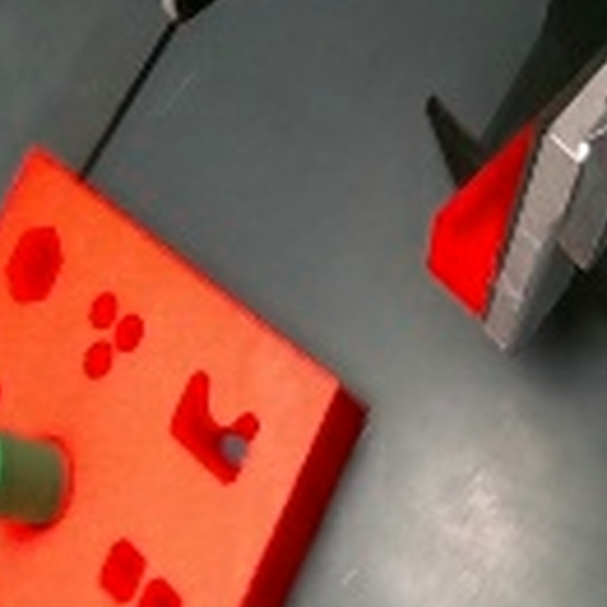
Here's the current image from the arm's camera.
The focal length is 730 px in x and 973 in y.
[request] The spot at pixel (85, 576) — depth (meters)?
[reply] Around 0.357 m
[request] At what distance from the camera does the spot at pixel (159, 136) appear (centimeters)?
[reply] Around 46.1 cm
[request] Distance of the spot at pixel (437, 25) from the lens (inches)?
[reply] Around 15.9 in
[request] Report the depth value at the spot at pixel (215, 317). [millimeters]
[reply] Around 360 mm
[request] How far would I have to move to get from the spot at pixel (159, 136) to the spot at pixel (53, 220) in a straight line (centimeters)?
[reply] Around 8.3 cm
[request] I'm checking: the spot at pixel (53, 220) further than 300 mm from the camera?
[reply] Yes
